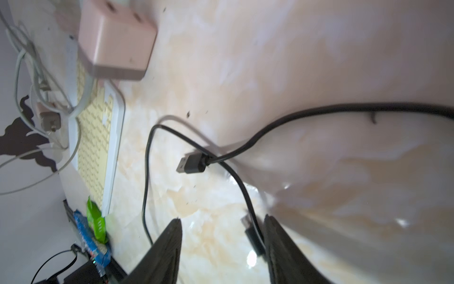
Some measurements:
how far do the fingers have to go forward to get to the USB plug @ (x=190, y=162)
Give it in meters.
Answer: ~0.036 m
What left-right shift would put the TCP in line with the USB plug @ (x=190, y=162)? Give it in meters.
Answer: left 0.024 m
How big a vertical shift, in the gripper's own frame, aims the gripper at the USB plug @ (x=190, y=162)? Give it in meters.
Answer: up 0.018 m
